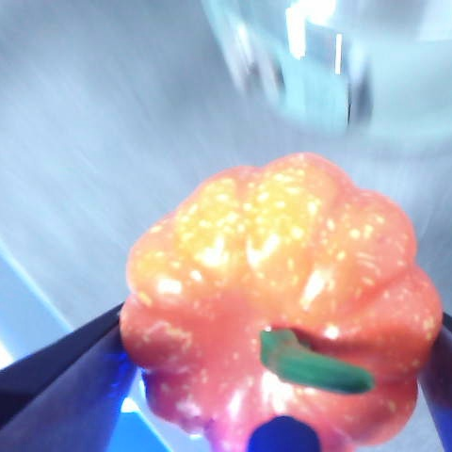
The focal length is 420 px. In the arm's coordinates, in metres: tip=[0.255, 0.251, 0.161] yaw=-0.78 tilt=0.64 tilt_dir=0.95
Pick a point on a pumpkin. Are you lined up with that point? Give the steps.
Pumpkin: at (284, 301)
Going straight down, the gripper lands at: (276, 306)
Error right in the picture ~ 0.007 m
Error up in the picture ~ -0.001 m
Picture right, in the arm's axes = (cos(yaw), sin(yaw)) = (cos(-0.78), sin(-0.78)) = (0.711, -0.703)
Picture up, in the arm's axes = (-sin(yaw), cos(yaw)) = (0.703, 0.711)
Move = error right * picture right + error up * picture up = 0.007 * (0.711, -0.703) + (-0.001) * (0.703, 0.711) = (0.004, -0.006) m
Target = tip + move = (0.255, 0.251) + (0.004, -0.006) = (0.259, 0.245) m
Length of the move = sqrt(0.004**2 + (-0.006)**2) = 0.007 m
Lined up (within 0.02 m)? 0.007 < 0.02, so yes
